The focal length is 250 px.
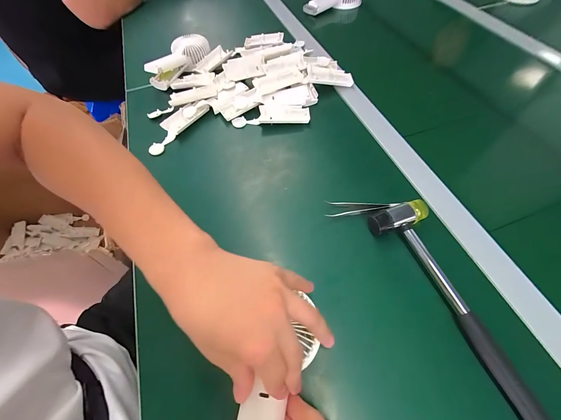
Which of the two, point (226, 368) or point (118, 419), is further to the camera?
point (118, 419)

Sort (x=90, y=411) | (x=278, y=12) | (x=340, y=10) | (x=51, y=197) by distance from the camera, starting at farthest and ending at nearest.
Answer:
(x=51, y=197)
(x=278, y=12)
(x=340, y=10)
(x=90, y=411)

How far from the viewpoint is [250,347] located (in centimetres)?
16.3

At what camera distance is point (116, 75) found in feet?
3.037

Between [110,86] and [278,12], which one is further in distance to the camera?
[110,86]

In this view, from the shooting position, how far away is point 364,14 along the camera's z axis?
0.694 m

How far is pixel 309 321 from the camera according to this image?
0.214 metres

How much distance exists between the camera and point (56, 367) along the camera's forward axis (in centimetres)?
24.6

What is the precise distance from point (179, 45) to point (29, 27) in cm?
72.5

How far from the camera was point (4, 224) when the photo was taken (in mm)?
869

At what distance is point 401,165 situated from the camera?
0.380m

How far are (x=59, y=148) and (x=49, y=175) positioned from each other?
28mm

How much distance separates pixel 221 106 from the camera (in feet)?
1.513

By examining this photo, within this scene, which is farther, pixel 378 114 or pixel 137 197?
pixel 378 114

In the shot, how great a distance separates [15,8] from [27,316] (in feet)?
3.596

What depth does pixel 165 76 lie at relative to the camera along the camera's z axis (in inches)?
19.93

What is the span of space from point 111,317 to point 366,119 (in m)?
0.537

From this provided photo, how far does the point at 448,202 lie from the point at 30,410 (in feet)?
1.570

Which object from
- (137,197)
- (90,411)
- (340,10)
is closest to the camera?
(137,197)

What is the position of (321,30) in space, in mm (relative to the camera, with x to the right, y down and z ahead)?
(116, -502, 704)

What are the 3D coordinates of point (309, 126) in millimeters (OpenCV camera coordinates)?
(50, -147, 442)

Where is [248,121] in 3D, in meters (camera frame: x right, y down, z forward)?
(-0.058, -0.160, 0.454)

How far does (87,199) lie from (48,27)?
1018 mm
